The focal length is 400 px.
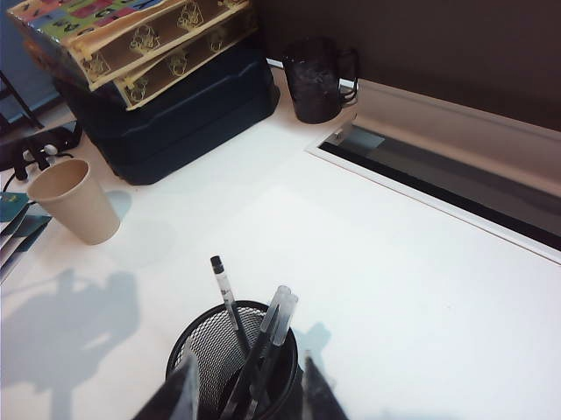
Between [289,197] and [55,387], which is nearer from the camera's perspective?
[55,387]

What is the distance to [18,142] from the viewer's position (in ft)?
2.168

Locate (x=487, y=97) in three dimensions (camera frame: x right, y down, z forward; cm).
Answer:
(23.5, -13.0, 46.7)

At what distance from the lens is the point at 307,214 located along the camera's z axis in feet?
1.560

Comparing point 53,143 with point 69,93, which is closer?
point 69,93

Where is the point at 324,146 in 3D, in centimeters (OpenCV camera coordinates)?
(5.5, -8.7, 55.8)

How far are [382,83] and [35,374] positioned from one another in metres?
0.531

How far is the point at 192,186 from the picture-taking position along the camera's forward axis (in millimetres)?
558

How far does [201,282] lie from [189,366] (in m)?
0.360

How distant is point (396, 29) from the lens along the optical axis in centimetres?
49.0

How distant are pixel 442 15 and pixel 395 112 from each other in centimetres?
13.1

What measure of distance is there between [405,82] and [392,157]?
0.107 metres

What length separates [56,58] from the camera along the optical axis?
1.875ft

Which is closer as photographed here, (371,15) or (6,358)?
(6,358)

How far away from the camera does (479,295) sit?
0.364 m

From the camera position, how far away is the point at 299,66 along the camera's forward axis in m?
0.547

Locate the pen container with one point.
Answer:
(206, 349)

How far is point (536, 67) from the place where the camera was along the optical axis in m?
0.406
